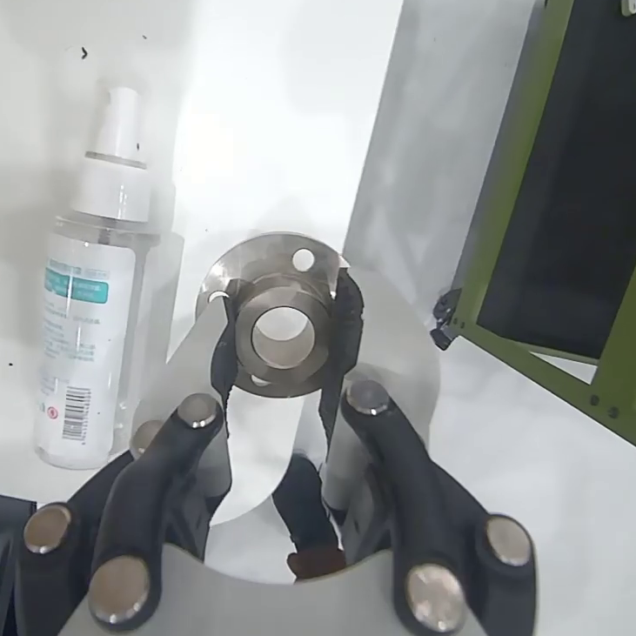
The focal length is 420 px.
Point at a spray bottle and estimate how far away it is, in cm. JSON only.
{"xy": [99, 244], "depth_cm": 14.5}
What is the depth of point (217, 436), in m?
0.085
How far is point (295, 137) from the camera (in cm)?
16.8
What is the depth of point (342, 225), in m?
0.176
